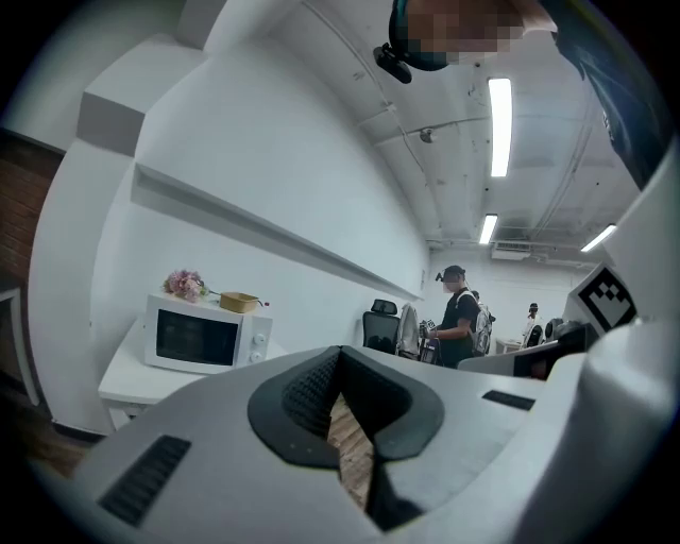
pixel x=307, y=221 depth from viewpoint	1.13 metres
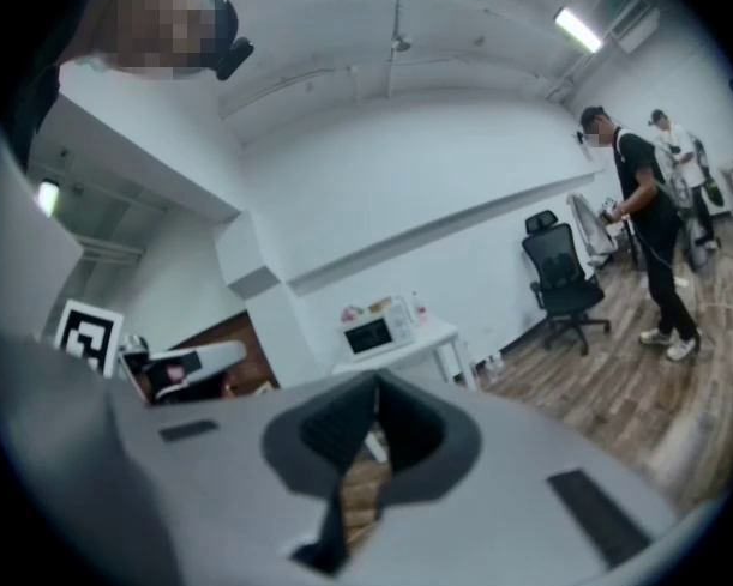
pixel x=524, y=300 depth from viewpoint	1.50 metres
